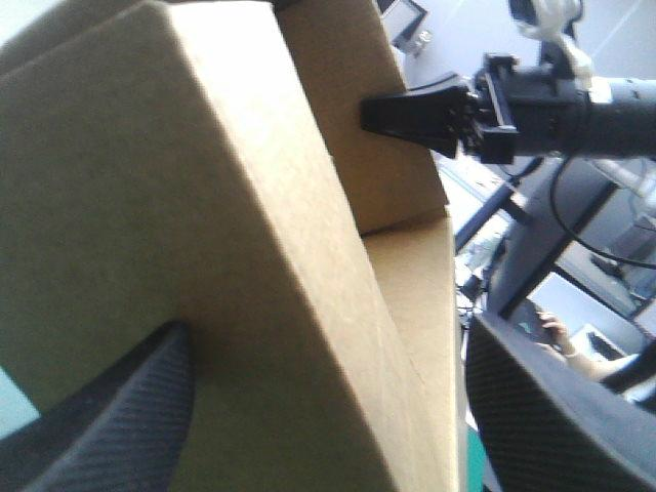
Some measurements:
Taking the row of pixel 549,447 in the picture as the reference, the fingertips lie above it.
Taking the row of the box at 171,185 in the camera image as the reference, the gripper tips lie below it.
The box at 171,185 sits 0.053 m from the gripper's fingertips.
